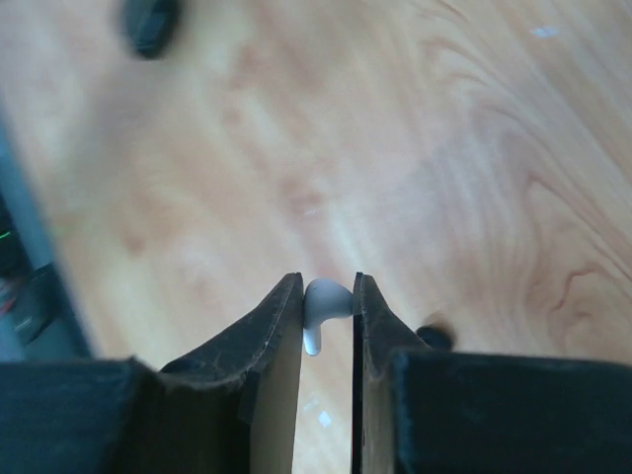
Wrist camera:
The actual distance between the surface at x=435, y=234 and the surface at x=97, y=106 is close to 11.7 inches.
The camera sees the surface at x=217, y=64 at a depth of 10.3 inches.
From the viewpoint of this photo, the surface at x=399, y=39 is 7.5 inches away.
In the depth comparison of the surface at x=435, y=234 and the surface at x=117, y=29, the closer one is the surface at x=435, y=234.
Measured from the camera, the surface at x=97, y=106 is 13.7 inches away.
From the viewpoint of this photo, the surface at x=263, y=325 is 3.8 inches away.
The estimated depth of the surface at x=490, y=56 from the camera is 6.6 inches.
